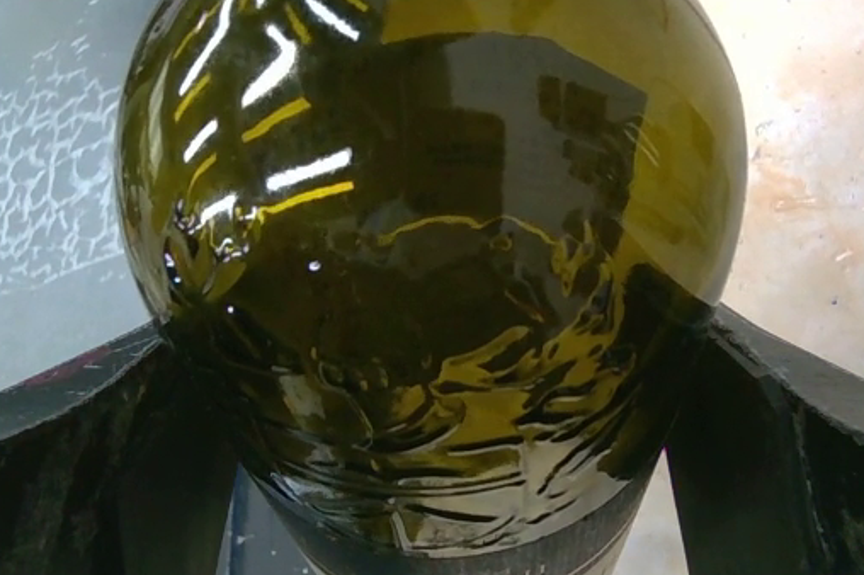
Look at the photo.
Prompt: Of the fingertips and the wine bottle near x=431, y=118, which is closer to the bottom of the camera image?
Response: the fingertips

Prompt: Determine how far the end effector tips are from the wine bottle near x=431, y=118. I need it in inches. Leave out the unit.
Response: 3

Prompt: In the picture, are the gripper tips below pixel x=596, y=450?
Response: no

